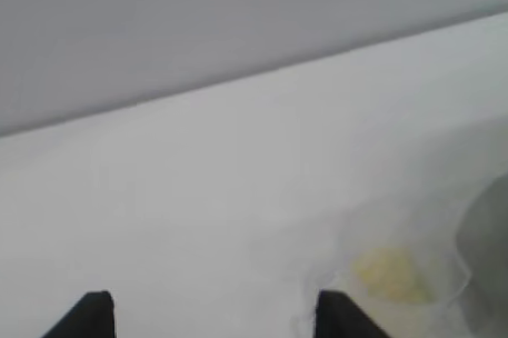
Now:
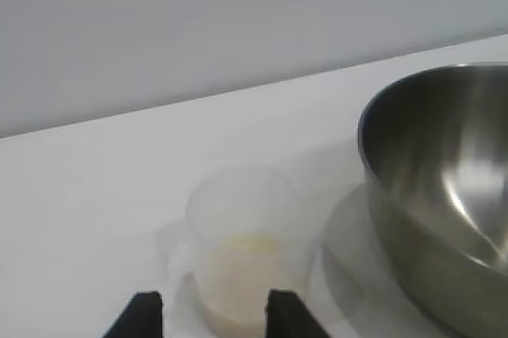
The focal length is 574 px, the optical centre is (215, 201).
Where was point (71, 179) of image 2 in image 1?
[208, 160]
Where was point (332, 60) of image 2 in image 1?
[473, 9]
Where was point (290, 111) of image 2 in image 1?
[424, 76]
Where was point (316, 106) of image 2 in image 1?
[452, 69]
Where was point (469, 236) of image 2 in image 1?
out of view
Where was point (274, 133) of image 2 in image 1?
[405, 106]
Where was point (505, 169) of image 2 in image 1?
out of view
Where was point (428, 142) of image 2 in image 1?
out of view
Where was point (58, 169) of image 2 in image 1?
[195, 148]
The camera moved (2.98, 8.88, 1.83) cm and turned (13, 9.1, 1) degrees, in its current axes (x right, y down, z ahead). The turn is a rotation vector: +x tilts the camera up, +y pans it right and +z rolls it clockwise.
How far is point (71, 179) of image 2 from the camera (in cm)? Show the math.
Same point in image 1: (208, 160)
Lens distortion: small
With the camera's turn undone = (208, 160) rotated by (-13, -9.1, -1) degrees = (115, 293)
Disparity in y = 293 - 179 = 114 px
Pixels from centre = 293 - 201 = 92 px
Depth = (focal length · move down - pixels from centre · move ahead) / disparity = (574 · 8.88 - 92 · 1.83) / 114 = (5097.12 - 168.36) / 114 = 4928.76 / 114 = 43.2 cm
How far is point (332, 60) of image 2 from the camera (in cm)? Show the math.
Same point in image 1: (473, 9)
Lens distortion: small
With the camera's turn undone = (473, 9) rotated by (-13, -9.1, -1) degrees = (359, 149)
Disparity in y = 149 - 60 = 89 px
Pixels from centre = 149 - 201 = -52 px
Depth = (focal length · move down - pixels from centre · move ahead) / disparity = (574 · 8.88 - (-52) · 1.83) / 89 = (5097.12 - (-95.16)) / 89 = 5192.28 / 89 = 58.3 cm
